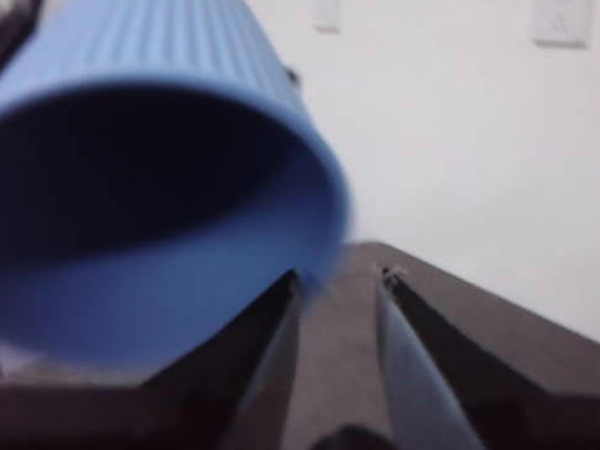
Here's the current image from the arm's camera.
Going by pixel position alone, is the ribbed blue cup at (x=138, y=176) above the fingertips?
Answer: yes
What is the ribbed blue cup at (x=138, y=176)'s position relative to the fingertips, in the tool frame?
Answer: left: 7.1 cm; up: 0.2 cm; forward: 7.5 cm
